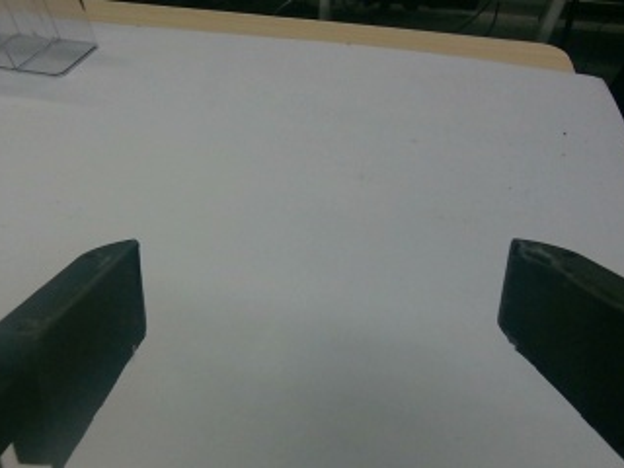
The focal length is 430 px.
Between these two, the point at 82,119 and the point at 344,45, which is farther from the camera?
the point at 344,45

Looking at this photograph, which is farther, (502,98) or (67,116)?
(502,98)

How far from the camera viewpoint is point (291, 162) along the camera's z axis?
10.37 inches

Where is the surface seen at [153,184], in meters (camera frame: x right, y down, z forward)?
(-0.095, -0.030, 0.247)

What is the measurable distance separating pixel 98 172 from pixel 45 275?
3.07 inches

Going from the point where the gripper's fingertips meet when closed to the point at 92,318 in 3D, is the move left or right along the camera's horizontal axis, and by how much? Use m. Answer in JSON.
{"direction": "left", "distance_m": 0.038}

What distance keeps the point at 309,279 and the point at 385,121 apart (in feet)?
0.463

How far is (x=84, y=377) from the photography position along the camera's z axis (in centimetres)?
6.7

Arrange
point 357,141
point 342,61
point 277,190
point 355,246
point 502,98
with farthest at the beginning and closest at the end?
point 342,61
point 502,98
point 357,141
point 277,190
point 355,246

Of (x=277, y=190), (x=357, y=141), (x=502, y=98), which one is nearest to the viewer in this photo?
(x=277, y=190)

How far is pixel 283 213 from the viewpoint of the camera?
0.772 feet

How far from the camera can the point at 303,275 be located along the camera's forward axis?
0.209 metres

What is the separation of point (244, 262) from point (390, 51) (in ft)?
0.796

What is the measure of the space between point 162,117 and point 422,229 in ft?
0.628

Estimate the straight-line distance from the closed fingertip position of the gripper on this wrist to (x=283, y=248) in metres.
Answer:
0.107

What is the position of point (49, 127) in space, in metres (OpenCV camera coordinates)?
(-0.183, -0.074, 0.283)

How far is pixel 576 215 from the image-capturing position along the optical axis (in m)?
0.241

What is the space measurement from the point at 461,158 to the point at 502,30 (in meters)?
1.729

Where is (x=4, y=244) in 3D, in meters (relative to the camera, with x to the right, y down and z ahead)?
(-0.164, 0.006, 0.214)

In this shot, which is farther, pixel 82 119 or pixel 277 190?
pixel 82 119

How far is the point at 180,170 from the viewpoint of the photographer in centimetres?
25.6

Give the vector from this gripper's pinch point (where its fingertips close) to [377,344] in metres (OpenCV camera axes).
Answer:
(0.027, 0.042, 0.074)

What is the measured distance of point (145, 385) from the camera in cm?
17.0

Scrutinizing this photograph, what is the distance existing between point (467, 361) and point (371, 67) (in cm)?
24.6

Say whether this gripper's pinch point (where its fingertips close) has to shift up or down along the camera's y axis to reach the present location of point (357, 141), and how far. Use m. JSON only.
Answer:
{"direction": "up", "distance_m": 0.067}

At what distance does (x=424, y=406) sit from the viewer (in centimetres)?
17.0

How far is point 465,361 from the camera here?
0.600 feet
